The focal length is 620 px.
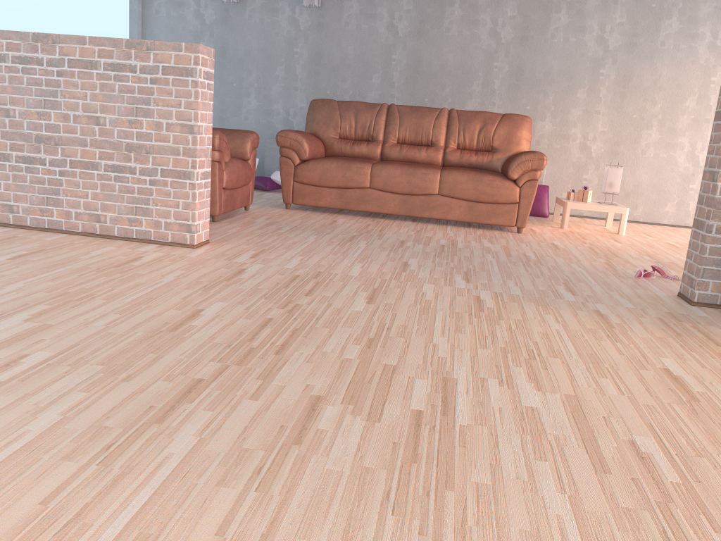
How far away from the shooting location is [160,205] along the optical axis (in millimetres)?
3370

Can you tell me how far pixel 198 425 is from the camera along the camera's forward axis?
57.2 inches

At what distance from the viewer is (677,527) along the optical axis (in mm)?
1212

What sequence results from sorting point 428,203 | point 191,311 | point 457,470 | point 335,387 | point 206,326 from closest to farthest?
point 457,470 → point 335,387 → point 206,326 → point 191,311 → point 428,203

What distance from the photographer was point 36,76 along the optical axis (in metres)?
3.33

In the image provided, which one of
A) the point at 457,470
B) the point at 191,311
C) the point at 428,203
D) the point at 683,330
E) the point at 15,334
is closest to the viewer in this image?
the point at 457,470

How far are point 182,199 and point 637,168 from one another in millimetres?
4906

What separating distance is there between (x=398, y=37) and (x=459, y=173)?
7.42 ft

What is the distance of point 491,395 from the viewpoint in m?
1.77

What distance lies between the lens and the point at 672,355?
226 cm

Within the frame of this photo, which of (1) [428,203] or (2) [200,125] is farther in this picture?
(1) [428,203]

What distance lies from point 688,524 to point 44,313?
78.1 inches

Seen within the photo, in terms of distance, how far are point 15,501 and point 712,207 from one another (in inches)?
119

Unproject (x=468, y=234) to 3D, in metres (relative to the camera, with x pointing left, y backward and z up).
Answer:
(-0.82, -4.74, 0.28)

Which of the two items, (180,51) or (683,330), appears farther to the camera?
(180,51)

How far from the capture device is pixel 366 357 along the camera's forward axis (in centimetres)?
198

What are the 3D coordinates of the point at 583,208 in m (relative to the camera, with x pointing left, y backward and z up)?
(-1.95, -5.47, 0.55)

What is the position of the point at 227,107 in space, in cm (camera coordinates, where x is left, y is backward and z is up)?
(148, -690, 180)

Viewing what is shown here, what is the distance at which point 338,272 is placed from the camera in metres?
3.12

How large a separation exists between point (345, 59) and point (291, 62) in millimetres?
583

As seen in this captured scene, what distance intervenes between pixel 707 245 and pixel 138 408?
8.83ft

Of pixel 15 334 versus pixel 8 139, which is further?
pixel 8 139

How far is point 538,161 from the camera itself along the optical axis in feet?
15.9
